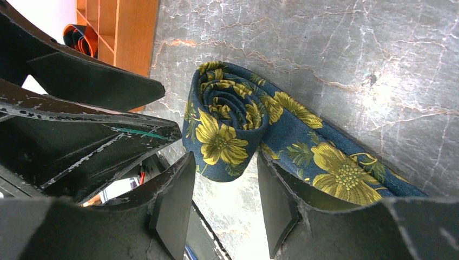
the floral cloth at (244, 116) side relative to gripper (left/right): right
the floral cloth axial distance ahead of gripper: 1.1 in
